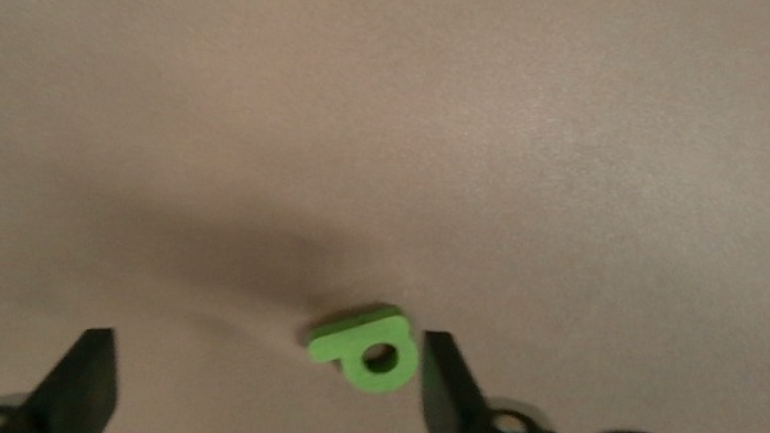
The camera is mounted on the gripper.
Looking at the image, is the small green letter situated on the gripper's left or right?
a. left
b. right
b
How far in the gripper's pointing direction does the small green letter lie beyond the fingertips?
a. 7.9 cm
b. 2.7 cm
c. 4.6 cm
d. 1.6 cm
d
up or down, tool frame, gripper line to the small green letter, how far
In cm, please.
0.1 cm up
